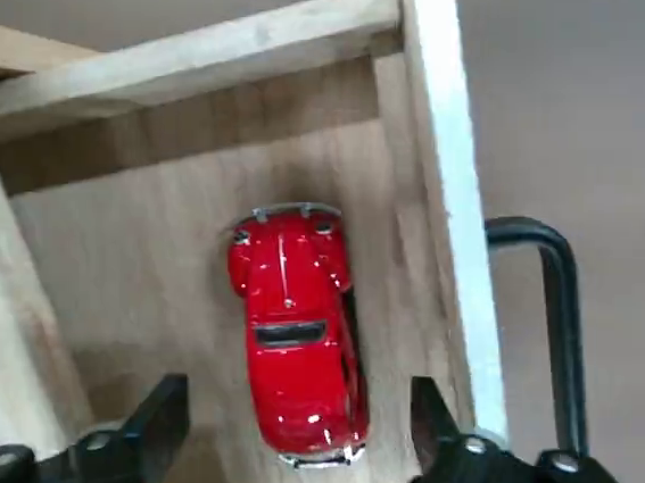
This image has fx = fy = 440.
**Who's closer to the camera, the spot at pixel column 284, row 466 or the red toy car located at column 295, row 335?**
the red toy car located at column 295, row 335

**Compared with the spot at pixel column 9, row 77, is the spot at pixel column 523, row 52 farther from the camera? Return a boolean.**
true

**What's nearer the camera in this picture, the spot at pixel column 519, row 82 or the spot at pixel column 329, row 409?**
the spot at pixel column 329, row 409

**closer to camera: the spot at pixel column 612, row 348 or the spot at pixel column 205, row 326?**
the spot at pixel column 205, row 326

